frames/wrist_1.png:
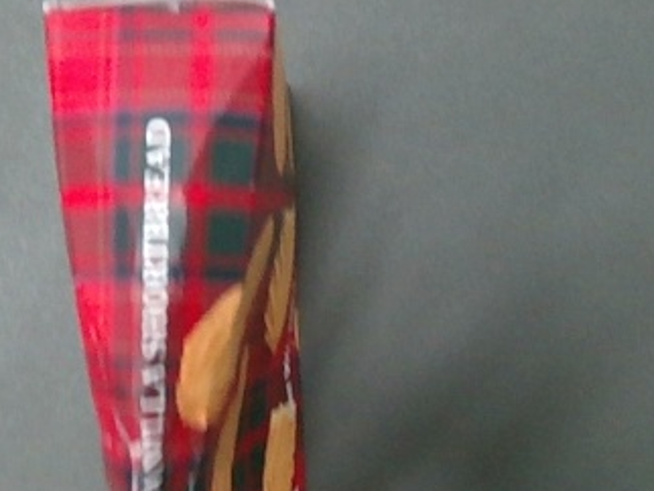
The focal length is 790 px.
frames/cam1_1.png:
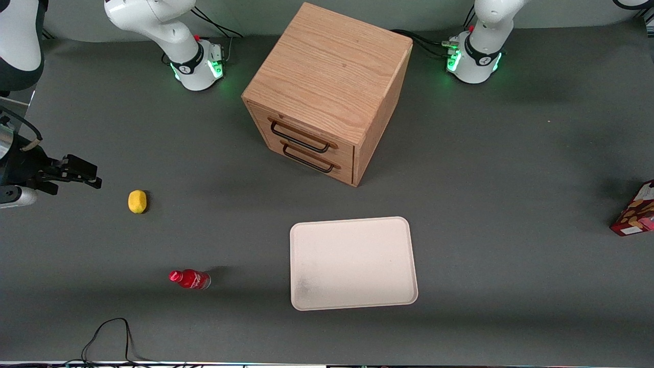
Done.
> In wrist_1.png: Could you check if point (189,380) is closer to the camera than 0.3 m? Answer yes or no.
Yes
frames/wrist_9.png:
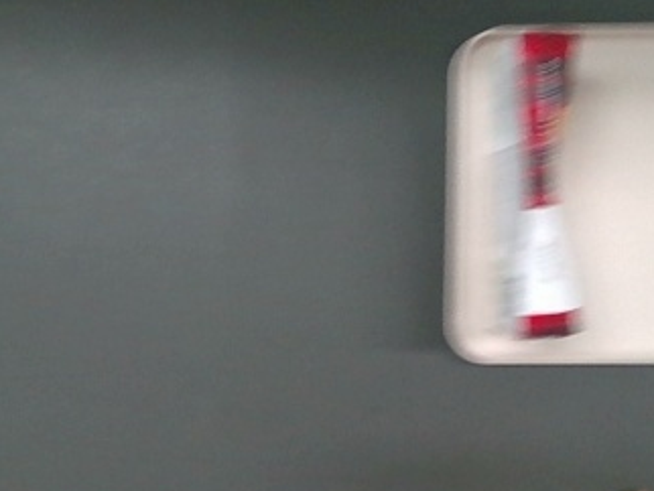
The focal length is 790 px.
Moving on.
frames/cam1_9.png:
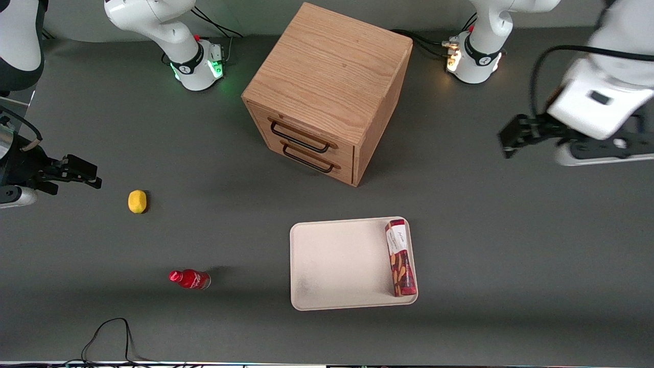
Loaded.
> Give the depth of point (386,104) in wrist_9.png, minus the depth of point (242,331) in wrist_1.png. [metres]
0.494 m
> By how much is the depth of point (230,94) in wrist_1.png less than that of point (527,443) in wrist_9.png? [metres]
0.516 m
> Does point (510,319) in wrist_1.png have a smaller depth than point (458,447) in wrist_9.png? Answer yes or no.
Yes
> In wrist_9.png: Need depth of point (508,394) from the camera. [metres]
0.661 m
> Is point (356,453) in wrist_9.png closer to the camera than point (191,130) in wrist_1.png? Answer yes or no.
No
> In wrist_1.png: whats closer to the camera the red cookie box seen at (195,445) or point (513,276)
The red cookie box seen at (195,445)
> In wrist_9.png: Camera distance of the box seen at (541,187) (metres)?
0.564 m
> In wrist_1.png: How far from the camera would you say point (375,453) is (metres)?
0.253 m
